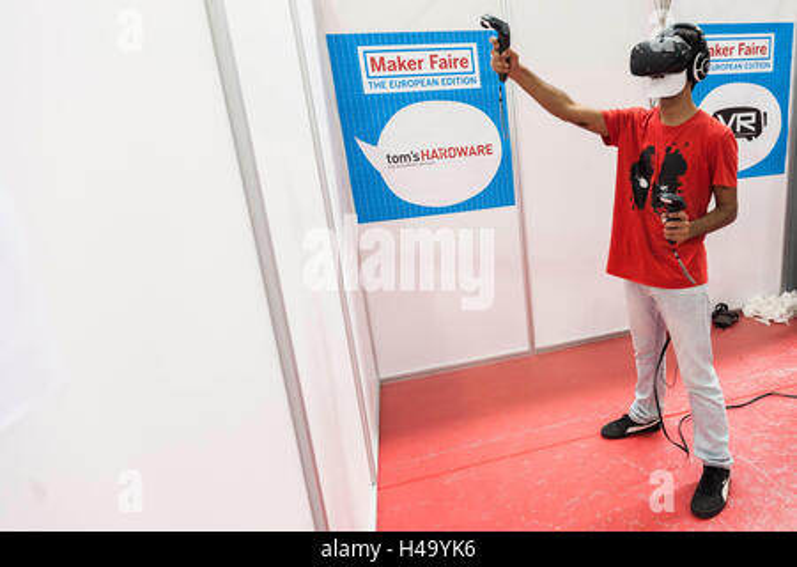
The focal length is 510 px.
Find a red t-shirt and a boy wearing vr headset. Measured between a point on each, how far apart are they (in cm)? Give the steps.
Red t-shirt: at (654, 176), depth: about 167.1 cm
Boy wearing vr headset: at (665, 236), depth: about 162.8 cm
Difference in the image plane: about 20.1 cm
Depth difference = 167.1 - 162.8 = 4.3 cm
Total distance = sqrt(difference in the image plane^2 + depth difference^2) = sqrt(20.1^2 + 4.3^2) = 20.6 cm
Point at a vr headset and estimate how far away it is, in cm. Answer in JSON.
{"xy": [672, 59], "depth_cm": 154.7}
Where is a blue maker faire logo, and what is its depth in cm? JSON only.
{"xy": [422, 123], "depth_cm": 255.9}
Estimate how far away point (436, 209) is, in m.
2.674
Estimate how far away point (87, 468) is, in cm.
59.2
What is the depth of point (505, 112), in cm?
264.8
